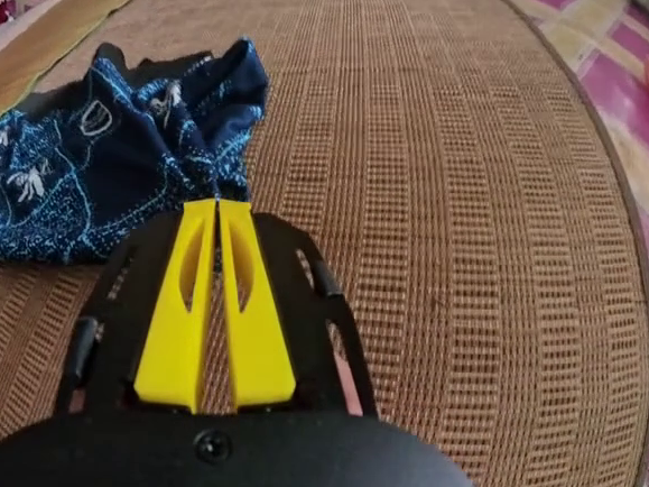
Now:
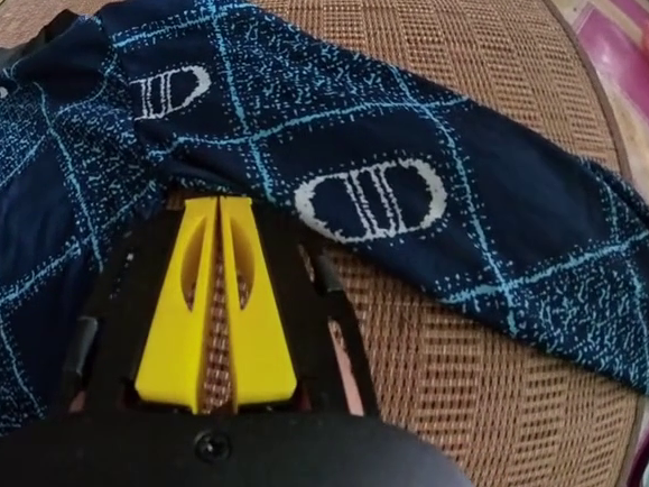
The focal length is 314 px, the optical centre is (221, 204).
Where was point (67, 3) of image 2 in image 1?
[145, 55]
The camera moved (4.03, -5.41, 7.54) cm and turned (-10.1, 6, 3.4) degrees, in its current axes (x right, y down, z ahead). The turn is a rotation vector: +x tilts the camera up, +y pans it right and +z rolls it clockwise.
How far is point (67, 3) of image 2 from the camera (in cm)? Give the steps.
Match in image 1: (145, 55)
Lens distortion: too large to triangulate
Depth by eye ~ 56.8 cm
